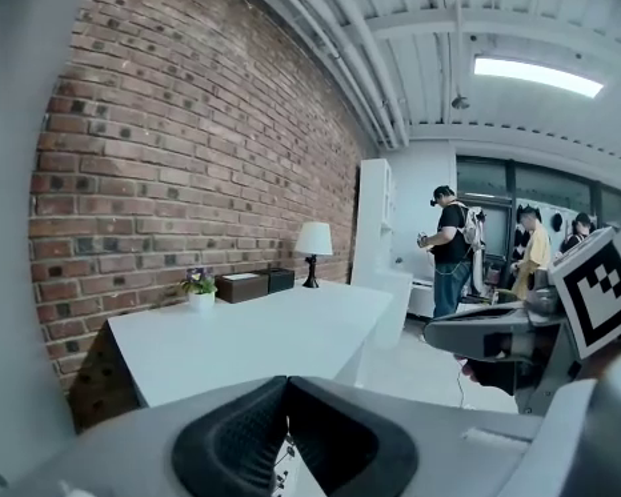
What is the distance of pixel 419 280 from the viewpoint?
7.513 ft

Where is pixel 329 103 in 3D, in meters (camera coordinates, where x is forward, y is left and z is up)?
(1.598, -0.185, 1.245)

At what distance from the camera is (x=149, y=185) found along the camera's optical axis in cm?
54.6

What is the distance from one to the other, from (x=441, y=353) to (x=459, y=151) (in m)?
3.072

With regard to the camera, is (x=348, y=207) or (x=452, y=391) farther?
(x=348, y=207)

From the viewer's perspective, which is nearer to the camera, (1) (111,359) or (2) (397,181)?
(1) (111,359)

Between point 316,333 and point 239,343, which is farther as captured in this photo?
point 316,333

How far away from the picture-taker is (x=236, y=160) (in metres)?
0.856

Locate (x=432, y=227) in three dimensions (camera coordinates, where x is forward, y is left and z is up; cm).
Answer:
(287.5, -182.0, 35.8)

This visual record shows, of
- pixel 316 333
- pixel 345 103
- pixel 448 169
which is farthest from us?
pixel 448 169

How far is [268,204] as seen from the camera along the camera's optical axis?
1065 millimetres

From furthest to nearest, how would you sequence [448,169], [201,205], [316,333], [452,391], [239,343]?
[448,169] > [452,391] > [201,205] > [316,333] > [239,343]

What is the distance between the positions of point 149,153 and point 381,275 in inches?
82.32

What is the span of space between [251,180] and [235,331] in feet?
2.334

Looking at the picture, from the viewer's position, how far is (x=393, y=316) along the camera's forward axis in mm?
2005

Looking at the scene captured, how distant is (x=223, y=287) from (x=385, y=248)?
233.2cm

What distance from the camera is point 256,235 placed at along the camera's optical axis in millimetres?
1003

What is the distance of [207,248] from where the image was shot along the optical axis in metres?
0.759

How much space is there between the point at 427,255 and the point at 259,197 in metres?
2.768

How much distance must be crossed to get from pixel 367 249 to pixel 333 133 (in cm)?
116.8

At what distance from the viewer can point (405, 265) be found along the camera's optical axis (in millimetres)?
2984

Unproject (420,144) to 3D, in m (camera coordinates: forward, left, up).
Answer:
(2.967, -1.743, 1.678)

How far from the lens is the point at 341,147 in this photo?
1857mm
